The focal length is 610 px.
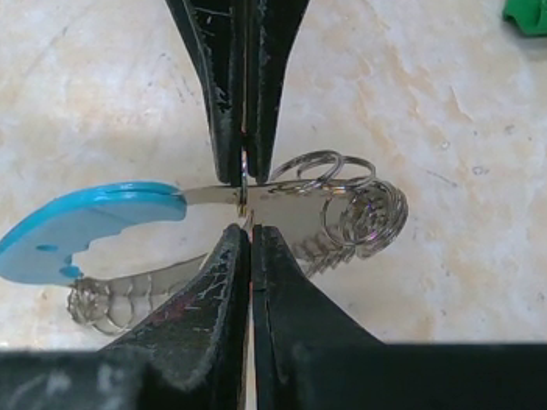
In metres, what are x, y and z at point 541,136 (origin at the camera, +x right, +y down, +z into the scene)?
(0.168, -0.043, 0.379)

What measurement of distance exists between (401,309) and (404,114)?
0.384 feet

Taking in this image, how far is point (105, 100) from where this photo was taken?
339 millimetres

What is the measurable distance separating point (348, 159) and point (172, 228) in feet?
0.345

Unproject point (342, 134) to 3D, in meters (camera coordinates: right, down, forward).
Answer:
(0.040, -0.041, 0.356)

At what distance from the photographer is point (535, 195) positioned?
0.365 m

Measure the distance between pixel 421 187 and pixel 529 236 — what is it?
0.225 feet

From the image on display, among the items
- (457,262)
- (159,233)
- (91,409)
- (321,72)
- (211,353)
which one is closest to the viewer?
(91,409)

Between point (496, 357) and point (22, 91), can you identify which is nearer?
point (496, 357)

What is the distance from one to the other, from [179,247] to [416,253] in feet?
0.425

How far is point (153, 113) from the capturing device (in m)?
0.342

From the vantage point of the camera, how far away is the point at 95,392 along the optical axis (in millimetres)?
33

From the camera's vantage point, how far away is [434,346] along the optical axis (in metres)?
0.035

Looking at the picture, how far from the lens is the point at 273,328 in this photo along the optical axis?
3.39 inches

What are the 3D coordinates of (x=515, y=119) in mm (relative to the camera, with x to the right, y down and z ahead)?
(152, -54, 380)

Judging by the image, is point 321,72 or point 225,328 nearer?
point 225,328

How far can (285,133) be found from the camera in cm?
35.1

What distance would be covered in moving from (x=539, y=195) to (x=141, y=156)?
235 mm

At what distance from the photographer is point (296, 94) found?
0.360 meters

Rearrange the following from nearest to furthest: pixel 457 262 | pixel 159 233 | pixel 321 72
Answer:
pixel 159 233 → pixel 457 262 → pixel 321 72

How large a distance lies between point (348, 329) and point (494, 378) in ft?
0.172

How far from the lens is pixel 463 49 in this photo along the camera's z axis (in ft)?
1.283

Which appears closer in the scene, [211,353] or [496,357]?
[496,357]
